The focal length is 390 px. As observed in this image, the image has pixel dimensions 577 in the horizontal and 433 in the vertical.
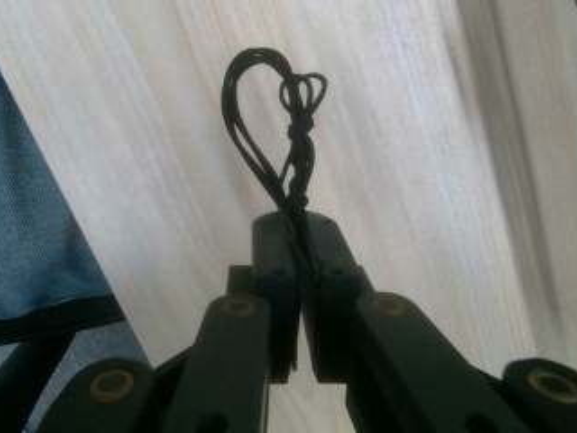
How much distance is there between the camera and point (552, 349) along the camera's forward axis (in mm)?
171

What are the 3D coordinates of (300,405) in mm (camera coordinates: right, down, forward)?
(5, 84, 176)

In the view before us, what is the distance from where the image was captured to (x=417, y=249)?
0.521 feet

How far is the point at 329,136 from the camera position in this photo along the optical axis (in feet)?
0.48

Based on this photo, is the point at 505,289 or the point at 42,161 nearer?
the point at 505,289

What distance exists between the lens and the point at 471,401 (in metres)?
0.05

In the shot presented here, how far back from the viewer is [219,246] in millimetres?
157

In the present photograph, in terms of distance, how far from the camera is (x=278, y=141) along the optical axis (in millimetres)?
147

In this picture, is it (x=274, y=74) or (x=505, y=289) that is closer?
(x=274, y=74)

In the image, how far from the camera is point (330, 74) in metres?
0.14

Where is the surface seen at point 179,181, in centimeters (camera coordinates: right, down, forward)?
(-4.3, -1.4, 15.0)

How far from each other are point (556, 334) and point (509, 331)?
0.02 meters

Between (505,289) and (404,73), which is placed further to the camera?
(505,289)

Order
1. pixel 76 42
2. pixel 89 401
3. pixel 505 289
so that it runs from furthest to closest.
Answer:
pixel 505 289 → pixel 76 42 → pixel 89 401

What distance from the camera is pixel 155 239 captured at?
15.6 cm

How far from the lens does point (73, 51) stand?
0.450 ft

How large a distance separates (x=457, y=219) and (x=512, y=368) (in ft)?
0.34

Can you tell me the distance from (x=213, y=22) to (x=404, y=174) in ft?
0.29

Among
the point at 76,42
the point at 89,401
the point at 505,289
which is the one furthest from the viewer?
the point at 505,289

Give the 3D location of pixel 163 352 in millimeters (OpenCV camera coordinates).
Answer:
(-55, 60, 169)

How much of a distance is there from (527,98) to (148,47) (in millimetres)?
136

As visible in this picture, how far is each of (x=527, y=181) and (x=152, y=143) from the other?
0.464 ft

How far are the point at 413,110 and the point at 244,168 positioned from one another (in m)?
0.07
